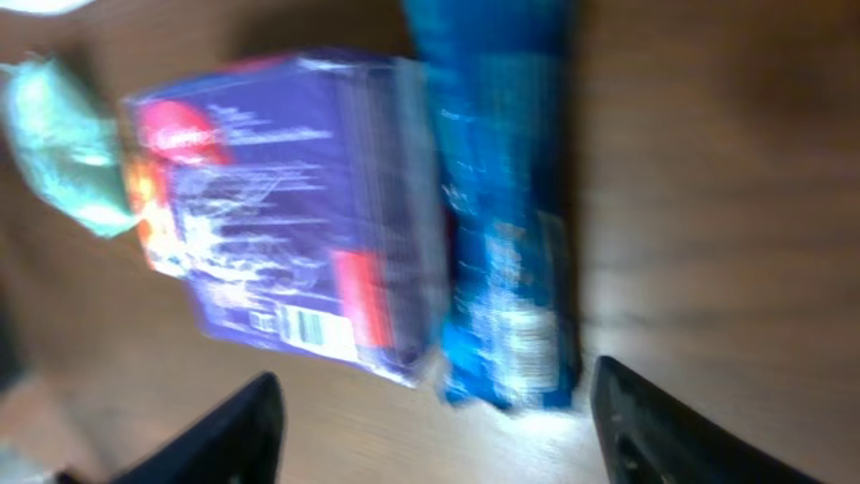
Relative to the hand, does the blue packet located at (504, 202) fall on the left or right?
right
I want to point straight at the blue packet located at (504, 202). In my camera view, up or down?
up
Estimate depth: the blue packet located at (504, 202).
13.5 cm
